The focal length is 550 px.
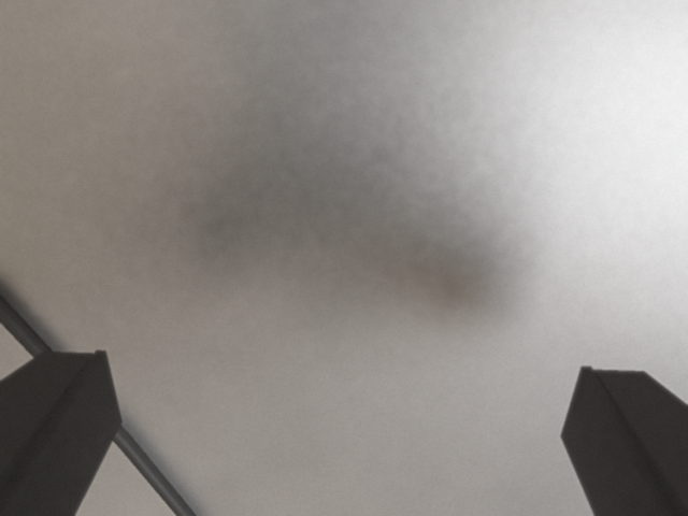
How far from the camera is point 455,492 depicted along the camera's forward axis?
13.5cm

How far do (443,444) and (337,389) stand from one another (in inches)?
1.15

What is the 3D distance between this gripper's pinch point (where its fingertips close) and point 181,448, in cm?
6.1

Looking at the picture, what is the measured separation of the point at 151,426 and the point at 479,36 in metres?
0.108

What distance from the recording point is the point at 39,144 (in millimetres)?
97

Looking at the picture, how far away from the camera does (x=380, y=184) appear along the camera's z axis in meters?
0.098

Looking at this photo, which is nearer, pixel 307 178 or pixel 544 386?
pixel 307 178

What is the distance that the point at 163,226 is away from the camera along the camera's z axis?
0.340ft

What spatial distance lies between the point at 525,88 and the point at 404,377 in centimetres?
6.3

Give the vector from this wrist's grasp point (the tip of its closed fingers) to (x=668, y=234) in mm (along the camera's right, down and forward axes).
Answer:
(60, -26, 11)

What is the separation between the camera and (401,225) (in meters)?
0.102

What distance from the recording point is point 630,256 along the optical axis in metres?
0.103

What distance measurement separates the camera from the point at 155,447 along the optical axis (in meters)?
0.131

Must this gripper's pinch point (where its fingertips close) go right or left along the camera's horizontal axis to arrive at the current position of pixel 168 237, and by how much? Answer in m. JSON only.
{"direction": "left", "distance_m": 0.033}

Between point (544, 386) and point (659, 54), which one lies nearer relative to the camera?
point (659, 54)

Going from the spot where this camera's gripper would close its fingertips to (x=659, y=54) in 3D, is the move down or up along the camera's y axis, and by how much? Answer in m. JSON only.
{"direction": "up", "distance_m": 0.054}

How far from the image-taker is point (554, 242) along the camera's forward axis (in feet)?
0.337

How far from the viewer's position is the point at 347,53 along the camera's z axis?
0.088 metres

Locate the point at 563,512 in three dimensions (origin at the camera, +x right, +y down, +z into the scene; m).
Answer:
(0.055, 0.063, 0.137)

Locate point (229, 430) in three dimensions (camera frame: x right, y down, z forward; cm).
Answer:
(-2.7, 4.0, 12.8)

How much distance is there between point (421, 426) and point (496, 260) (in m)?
0.044

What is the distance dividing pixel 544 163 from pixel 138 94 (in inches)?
2.78

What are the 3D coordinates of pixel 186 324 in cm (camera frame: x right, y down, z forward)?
(-3.3, 1.4, 11.4)

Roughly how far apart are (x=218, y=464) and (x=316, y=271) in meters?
0.060
